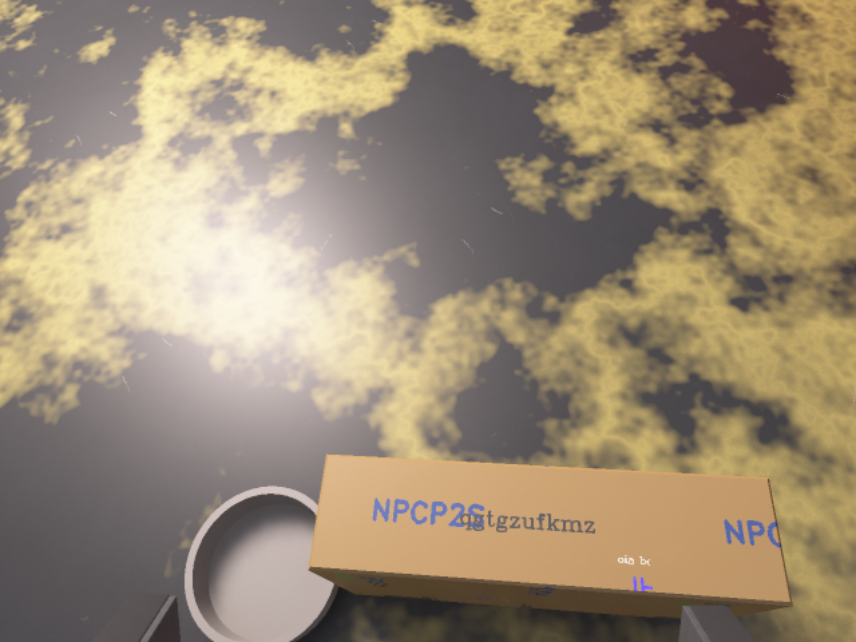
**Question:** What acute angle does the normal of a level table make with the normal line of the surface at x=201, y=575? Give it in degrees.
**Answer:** 85 degrees

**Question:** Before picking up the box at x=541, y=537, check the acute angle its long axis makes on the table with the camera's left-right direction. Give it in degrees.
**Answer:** 4 degrees

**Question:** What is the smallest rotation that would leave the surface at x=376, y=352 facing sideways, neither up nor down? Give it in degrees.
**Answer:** 90 degrees

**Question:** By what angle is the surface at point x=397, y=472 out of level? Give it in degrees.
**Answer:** 0 degrees

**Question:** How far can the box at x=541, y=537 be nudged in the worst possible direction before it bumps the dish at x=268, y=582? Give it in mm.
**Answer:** 4 mm

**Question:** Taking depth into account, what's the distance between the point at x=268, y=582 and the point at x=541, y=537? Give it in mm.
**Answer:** 112 mm

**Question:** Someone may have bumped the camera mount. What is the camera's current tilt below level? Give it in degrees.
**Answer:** 61 degrees

